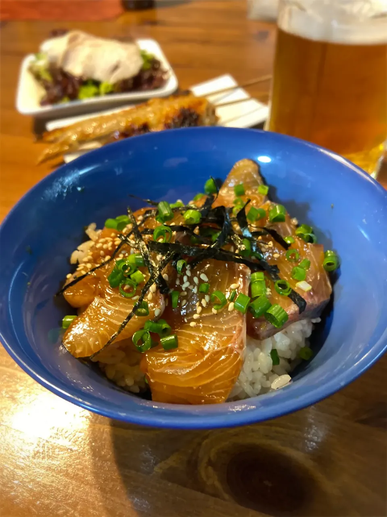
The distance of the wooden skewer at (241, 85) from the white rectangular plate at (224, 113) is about 27 mm.
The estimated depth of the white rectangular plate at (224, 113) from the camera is 413 mm.
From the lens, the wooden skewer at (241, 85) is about 421 mm away.
